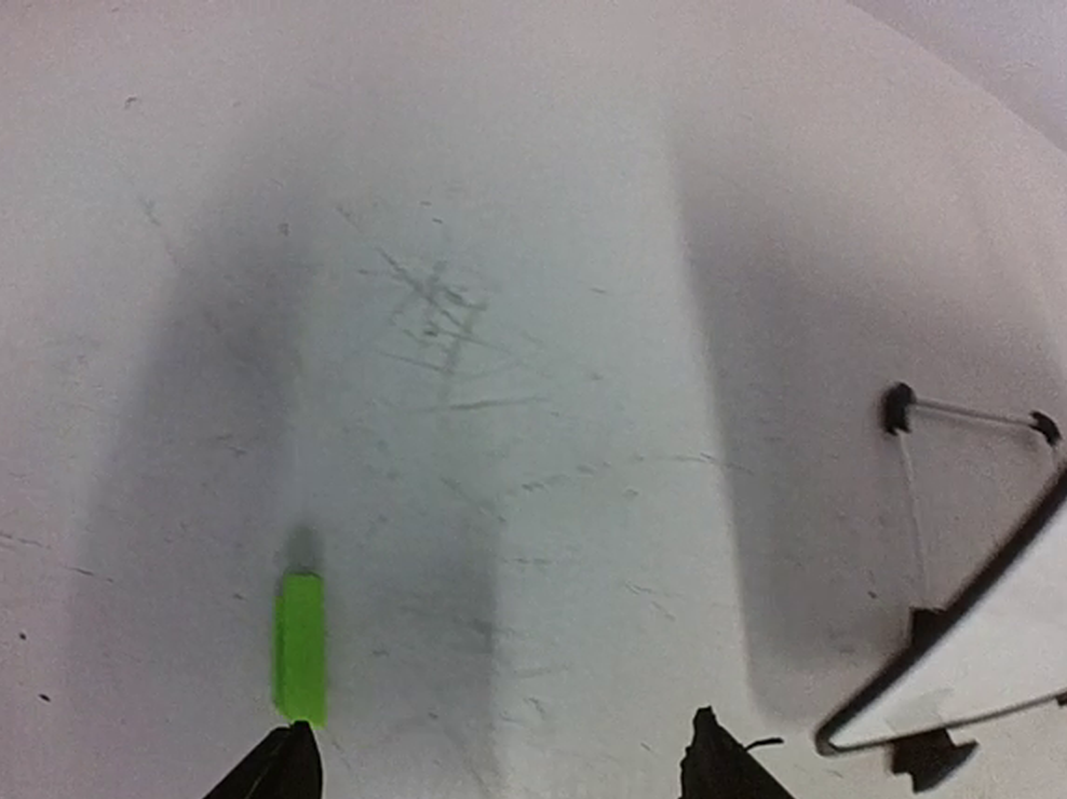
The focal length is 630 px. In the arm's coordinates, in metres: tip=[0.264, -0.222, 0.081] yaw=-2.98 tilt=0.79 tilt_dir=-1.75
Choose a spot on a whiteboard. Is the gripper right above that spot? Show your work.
Whiteboard: pixel (1028, 632)
Going straight down, the gripper lands at: (416, 696)
Error right in the image ≈ 0.163 m
Error up in the image ≈ 0.005 m
Image right, in the arm's axes = (cos(yaw), sin(yaw)) = (cos(-2.98), sin(-2.98)) = (-0.987, -0.161)
Image up, in the arm's axes = (-sin(yaw), cos(yaw)) = (0.161, -0.987)
Move = error right * image right + error up * image up = 0.163 * (-0.987, -0.161) + 0.005 * (0.161, -0.987) = (-0.160, -0.031) m
New position = tip + move = (0.264, -0.222) + (-0.160, -0.031) = (0.104, -0.253) m
Length of the move = sqrt((-0.160)^2 + (-0.031)^2) = 0.163 m
Lined up (within 0.02 m)? 0.163 >= 0.02, so no
